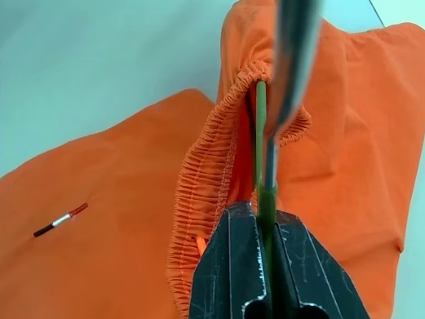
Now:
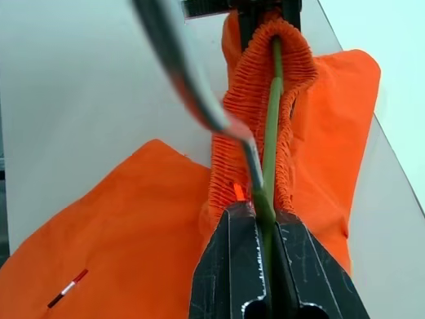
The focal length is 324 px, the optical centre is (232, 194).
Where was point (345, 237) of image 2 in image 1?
[392, 279]
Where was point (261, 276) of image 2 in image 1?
on the gripper
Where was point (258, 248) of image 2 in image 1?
on the gripper
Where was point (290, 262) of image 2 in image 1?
on the gripper
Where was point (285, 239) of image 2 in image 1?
on the gripper
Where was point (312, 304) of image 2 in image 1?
on the gripper
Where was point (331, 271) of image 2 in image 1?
on the gripper
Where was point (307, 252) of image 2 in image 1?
on the gripper
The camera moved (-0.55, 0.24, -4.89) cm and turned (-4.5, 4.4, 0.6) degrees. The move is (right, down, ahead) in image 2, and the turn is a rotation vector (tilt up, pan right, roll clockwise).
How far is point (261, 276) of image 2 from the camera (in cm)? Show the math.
Match in image 1: it moves with the camera, so can't triangulate
Depth ≈ 6.3 cm
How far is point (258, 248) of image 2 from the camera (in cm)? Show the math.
Match in image 1: it moves with the camera, so can't triangulate
Depth ≈ 6.8 cm
